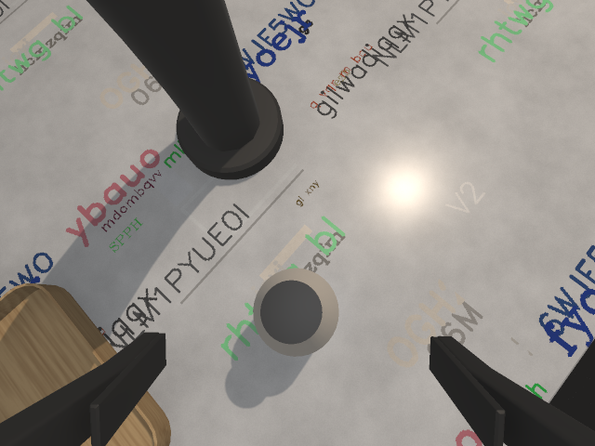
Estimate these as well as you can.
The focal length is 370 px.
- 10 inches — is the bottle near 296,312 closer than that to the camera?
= Yes.
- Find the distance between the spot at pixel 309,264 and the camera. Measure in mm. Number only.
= 294
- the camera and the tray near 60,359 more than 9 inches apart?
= Yes.
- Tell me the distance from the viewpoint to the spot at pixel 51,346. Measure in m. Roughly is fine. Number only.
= 0.29
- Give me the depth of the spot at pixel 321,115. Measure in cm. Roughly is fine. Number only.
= 32
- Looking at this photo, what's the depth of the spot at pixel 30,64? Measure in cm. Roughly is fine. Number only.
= 35
